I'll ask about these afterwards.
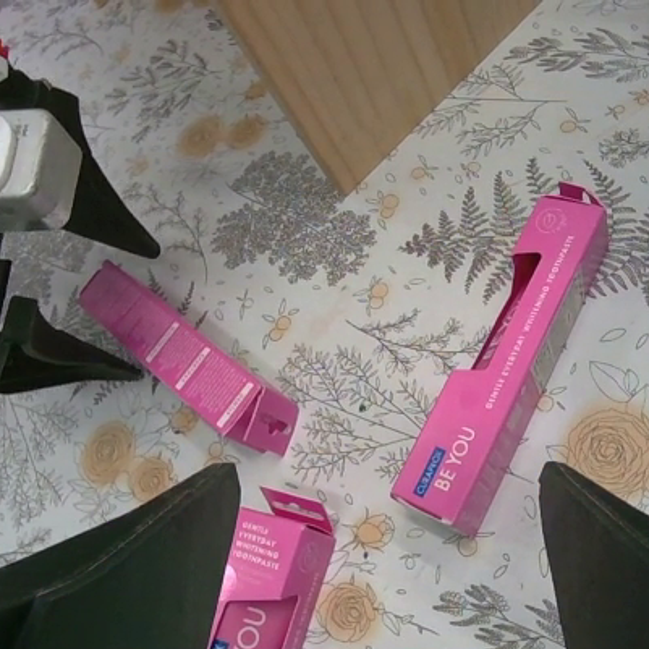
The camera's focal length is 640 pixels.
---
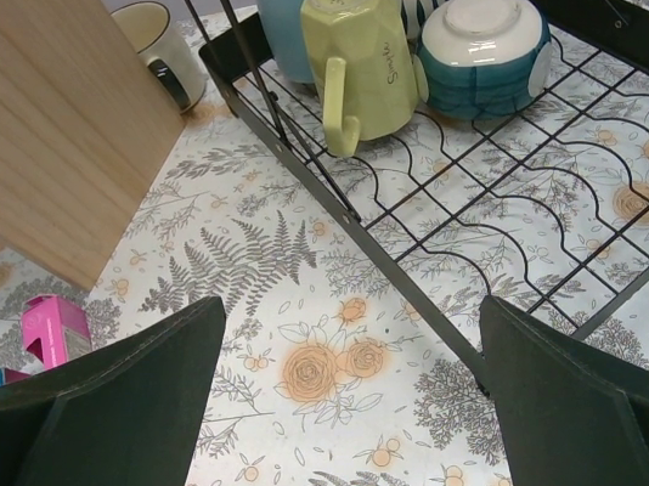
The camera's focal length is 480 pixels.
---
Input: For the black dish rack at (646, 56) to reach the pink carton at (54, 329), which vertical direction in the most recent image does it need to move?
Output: down
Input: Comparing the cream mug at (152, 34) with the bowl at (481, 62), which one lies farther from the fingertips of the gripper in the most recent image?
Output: the cream mug
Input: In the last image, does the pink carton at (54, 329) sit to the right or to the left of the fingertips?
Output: left
